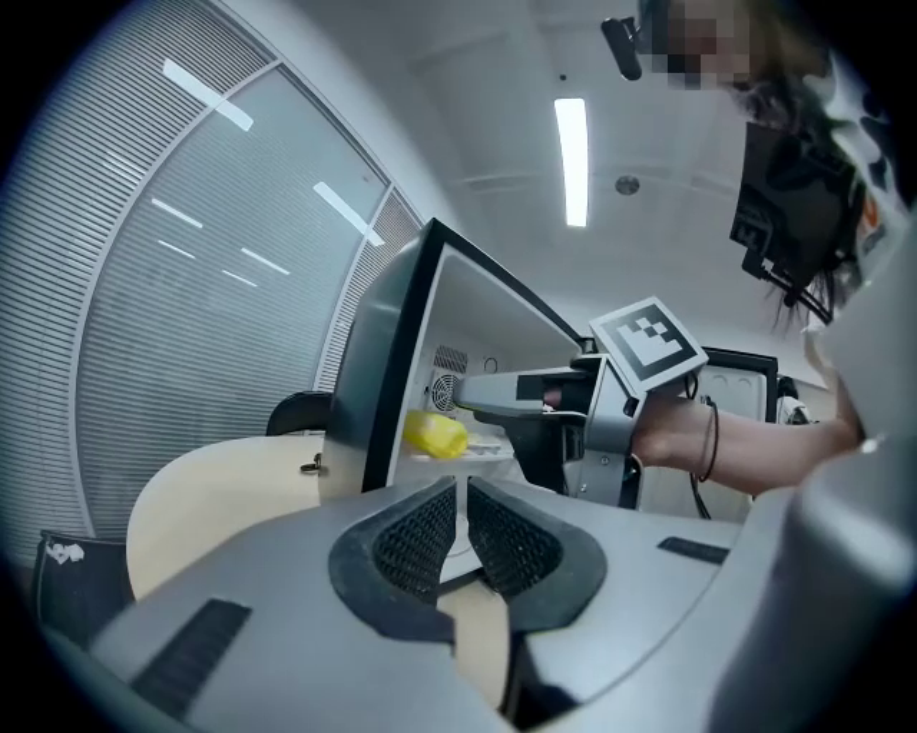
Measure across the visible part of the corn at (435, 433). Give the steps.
Real size: about 5.1 cm
Edge pixels: (428, 456), (442, 415)
Apparent size = sqrt((442 - 428)^2 + (456 - 415)^2) = 43 px
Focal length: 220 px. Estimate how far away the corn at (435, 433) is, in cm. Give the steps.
Distance = focal length * real size / apparent size = 220 * 5.1 / 43 = 26.1 cm
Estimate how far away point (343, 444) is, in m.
0.25
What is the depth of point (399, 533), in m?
0.06
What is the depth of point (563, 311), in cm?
254.9
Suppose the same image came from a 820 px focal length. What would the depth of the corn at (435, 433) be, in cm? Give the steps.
Distance = focal length * real size / apparent size = 820 * 5.1 / 43 = 97.3 cm
